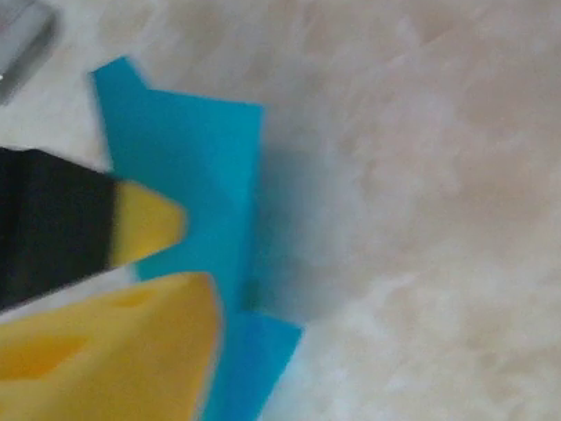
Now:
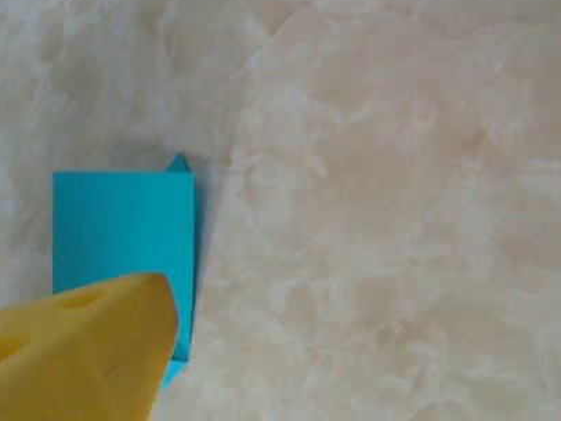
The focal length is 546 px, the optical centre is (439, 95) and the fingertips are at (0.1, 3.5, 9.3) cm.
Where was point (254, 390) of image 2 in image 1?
[331, 374]
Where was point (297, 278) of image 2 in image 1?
[403, 280]
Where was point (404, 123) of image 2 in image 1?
[551, 166]
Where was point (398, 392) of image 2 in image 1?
[489, 417]
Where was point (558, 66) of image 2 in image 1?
out of view
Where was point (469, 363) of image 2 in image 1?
out of view
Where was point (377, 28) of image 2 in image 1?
[542, 70]
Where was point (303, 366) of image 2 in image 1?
[391, 365]
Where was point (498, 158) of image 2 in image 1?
out of view
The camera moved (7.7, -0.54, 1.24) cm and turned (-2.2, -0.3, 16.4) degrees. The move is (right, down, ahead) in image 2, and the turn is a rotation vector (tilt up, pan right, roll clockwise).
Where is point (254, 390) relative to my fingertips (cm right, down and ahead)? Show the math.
In image 1: (331, 374)
Lens distortion: small
With the camera's turn undone = (331, 374) rotated by (2.2, 0.3, -16.4) degrees = (415, 366)
Shift in x = 415 - 254 = 161 px
Pixels from centre = 415 - 439 = -24 px
Depth = (focal length * move right - pixels from centre * move ahead) / shift = (546 * 7.7 - (-24) * 1.24) / 161 = (4204.2 - (-29.76)) / 161 = 4233.96 / 161 = 26.3 cm
Right of the camera ~ -9.1 cm
Down from the camera ~ 14.4 cm
Offset = (right, down, depth) - fingertips = (-9.1, 14.4, 26.3) - (0.1, 3.5, 9.3) = (-9.2, 10.9, 17.0) cm
Would the fingertips close on that exact spot? no
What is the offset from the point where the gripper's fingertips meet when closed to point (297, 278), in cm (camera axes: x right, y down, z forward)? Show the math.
In image 1: (403, 280)
Lens distortion: small
With the camera's turn undone = (403, 280) rotated by (2.2, 0.3, -16.4) degrees = (456, 259)
Shift in x = 456 - 297 = 159 px
Pixels from centre = 456 - 439 = 17 px
Depth = (focal length * move right - pixels from centre * move ahead) / shift = (546 * 7.7 - 17 * 1.24) / 159 = (4204.2 - 21.08) / 159 = 4183.12 / 159 = 26.3 cm
Right of the camera = (x - centre x) * depth / focal length = (297 - 439) * 26.3 / 546 = -6.8 cm
Down from the camera = (y - centre y) * depth / focal length = (278 - 95) * 26.3 / 546 = 8.8 cm
Offset = (right, down, depth) - fingertips = (-6.8, 8.8, 26.3) - (0.1, 3.5, 9.3) = (-6.9, 5.3, 17.0) cm
Would the fingertips close on that exact spot? no
